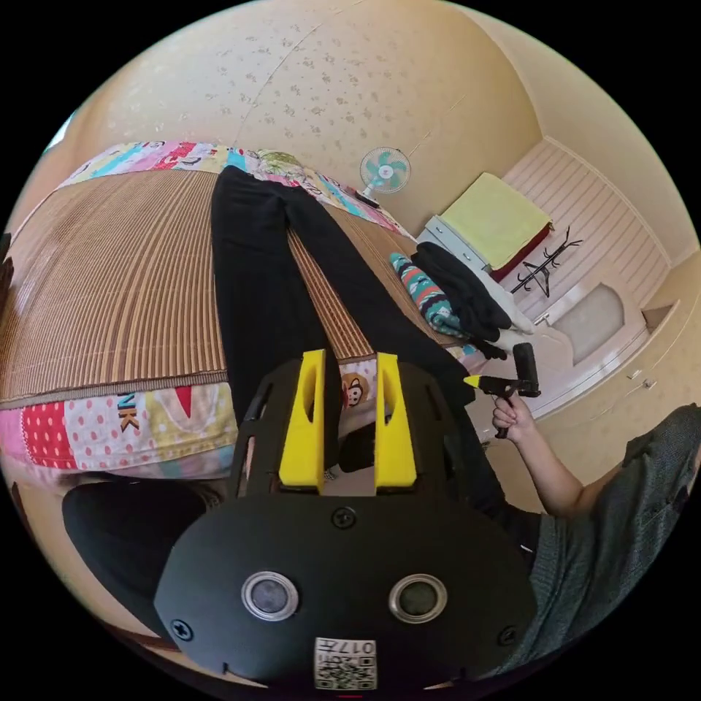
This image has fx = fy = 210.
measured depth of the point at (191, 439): 7.4 inches.
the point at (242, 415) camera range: 8.5 inches.
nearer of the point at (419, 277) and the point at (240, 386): The point at (240, 386).
